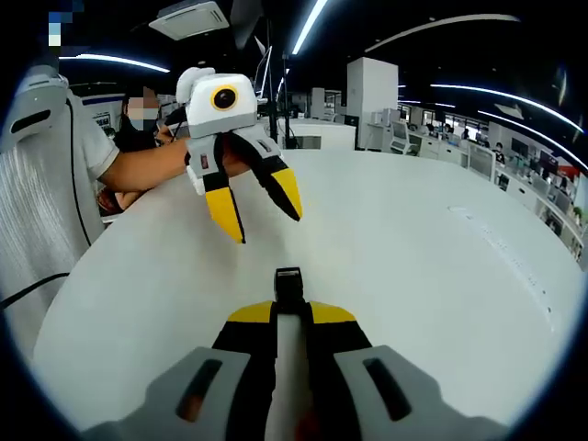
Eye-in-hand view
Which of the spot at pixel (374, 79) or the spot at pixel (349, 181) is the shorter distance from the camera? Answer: the spot at pixel (349, 181)
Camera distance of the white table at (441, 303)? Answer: 12.0 cm
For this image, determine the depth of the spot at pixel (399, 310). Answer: 12.4 cm
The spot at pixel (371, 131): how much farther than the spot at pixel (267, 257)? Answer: 388.6 cm
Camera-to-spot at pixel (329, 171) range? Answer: 42.0 cm
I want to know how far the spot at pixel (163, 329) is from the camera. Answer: 10.4 cm
